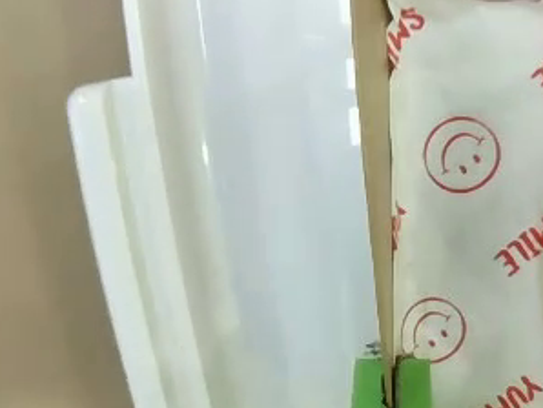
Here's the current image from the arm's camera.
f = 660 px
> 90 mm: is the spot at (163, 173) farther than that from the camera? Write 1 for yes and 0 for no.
1
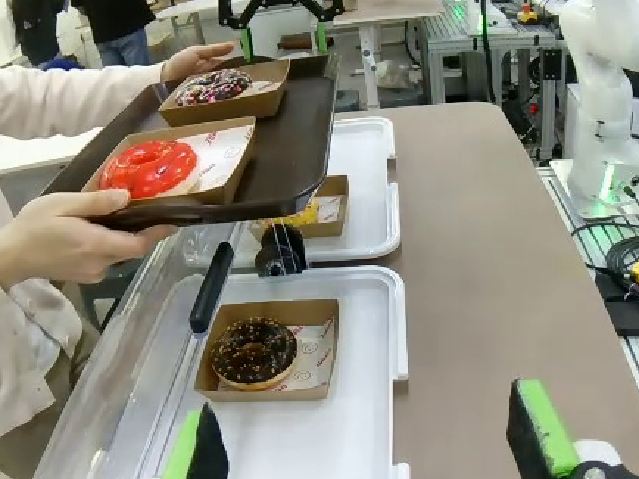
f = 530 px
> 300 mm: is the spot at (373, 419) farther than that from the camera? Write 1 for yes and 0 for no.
1
